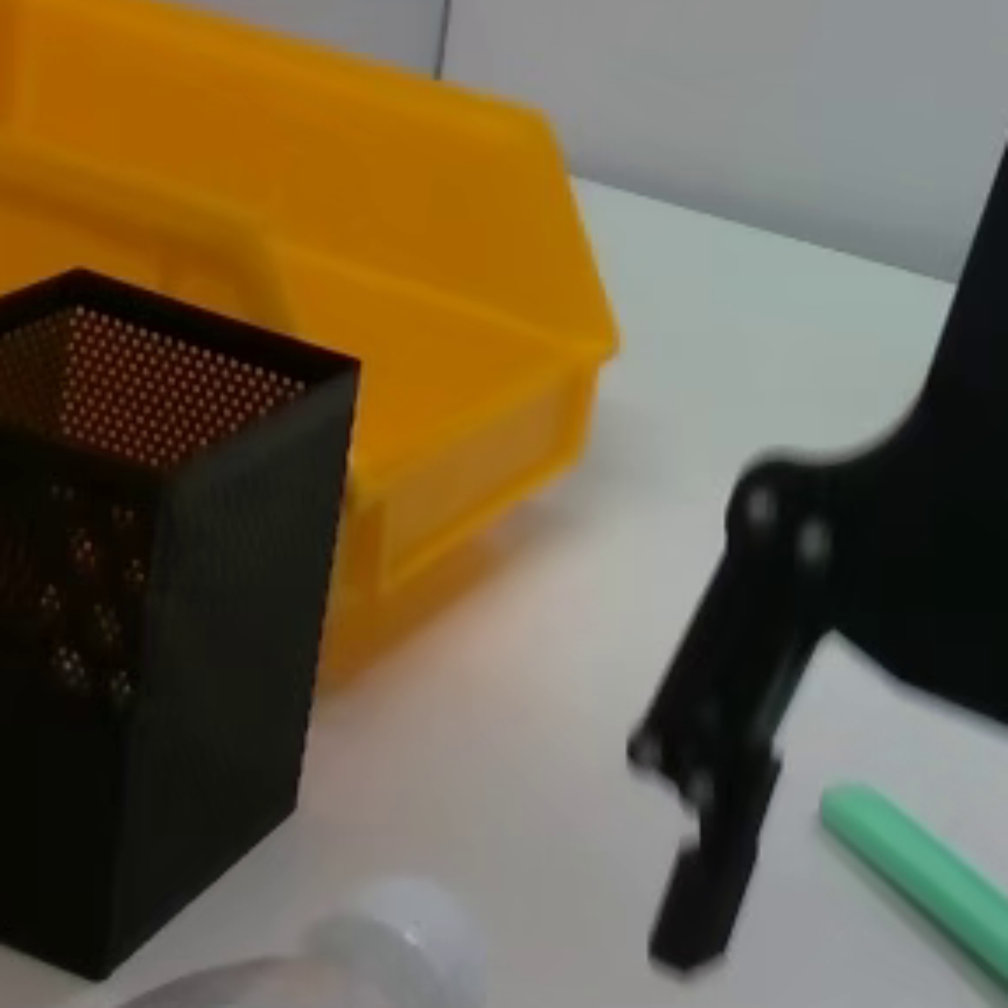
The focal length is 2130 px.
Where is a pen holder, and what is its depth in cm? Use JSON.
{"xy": [89, 467], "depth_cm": 38.3}
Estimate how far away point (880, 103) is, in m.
0.950
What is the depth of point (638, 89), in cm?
97.4
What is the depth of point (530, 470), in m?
0.592
